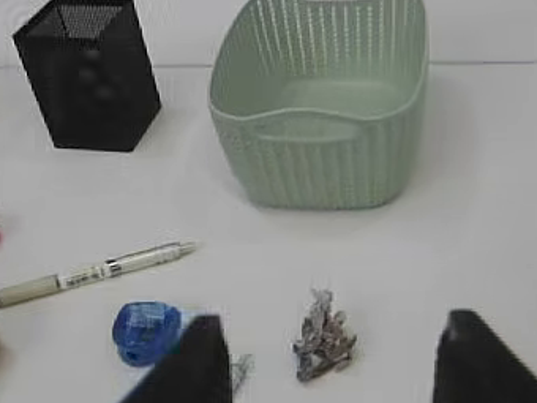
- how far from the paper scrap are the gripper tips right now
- 35.0cm
